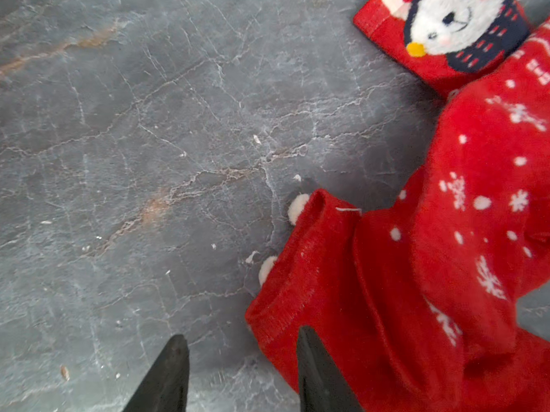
Tool tip moves 300 mm along its heading. Still short of the white bear-face cuff located at (456, 20) afterwards?
Answer: nope
Am I supposed to move up or down in my camera frame to point at the white bear-face cuff located at (456, 20)? Use a full sentence.
Answer: The gripper, to aim squarely at the white bear-face cuff located at (456, 20), must move in the image up.
Quick check: fingertips to the plain red cuff located at (320, 293), along the approach axis, how far? Use a full sentence.
Answer: Projected onto the approach axis, the distance from the fingertips to the plain red cuff located at (320, 293) comes to 35 mm.
Tell me how to nudge the arm so it's aiming right at the snowflake sock located at (533, 153). Use a full sentence.
Answer: Relative to where the gripper currently aims, the snowflake sock located at (533, 153) lies 133 mm to the right and 50 mm up.
Align with the white bear-face cuff located at (456, 20): left or right? Use a full sentence.
Answer: To reach the white bear-face cuff located at (456, 20), the hand has to go right.
How should I move, left or right, to get my gripper in line with the plain red cuff located at (320, 293)? Use a full sentence.
Answer: The lateral correction needed for the plain red cuff located at (320, 293) is to the right.
What depth would a depth sensor at the camera report for the snowflake sock located at (533, 153)? Use a full sentence.
Answer: In this image, the depth of the snowflake sock located at (533, 153) is roughly 125 mm.
